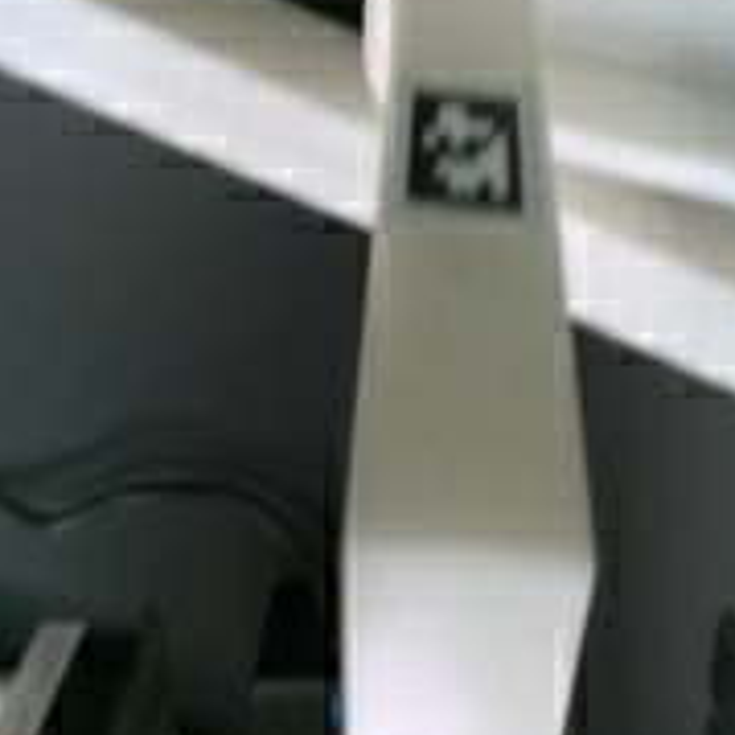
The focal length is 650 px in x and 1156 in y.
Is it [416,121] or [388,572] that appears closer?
[388,572]

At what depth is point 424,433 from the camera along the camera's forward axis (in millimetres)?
86

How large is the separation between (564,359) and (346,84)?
0.119 metres

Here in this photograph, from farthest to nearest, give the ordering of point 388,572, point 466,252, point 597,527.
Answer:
point 597,527, point 466,252, point 388,572

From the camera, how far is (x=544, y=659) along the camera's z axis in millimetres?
85

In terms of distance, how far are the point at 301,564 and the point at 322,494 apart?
30mm

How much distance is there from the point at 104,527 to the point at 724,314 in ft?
0.942

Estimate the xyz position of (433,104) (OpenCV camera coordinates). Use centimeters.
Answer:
(1.2, -2.6, 11.5)

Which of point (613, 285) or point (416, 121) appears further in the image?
point (613, 285)

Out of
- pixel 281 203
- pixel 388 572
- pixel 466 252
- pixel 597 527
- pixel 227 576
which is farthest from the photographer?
pixel 227 576

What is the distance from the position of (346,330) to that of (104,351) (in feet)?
0.360

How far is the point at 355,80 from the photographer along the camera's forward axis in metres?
0.197

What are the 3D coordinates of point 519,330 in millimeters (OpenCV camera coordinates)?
(22, -3, 95)

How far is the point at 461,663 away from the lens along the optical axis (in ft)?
0.285

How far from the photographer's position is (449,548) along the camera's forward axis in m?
0.080

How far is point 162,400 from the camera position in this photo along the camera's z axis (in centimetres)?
29.6

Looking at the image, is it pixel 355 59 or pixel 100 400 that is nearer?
pixel 355 59

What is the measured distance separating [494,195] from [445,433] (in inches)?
1.25

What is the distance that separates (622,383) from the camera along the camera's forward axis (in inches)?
9.77

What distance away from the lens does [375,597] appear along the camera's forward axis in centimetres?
7.4

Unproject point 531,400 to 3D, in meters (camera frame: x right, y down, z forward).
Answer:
(0.023, 0.003, 0.089)

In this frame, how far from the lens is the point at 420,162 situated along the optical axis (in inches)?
4.08

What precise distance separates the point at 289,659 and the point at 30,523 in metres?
0.144
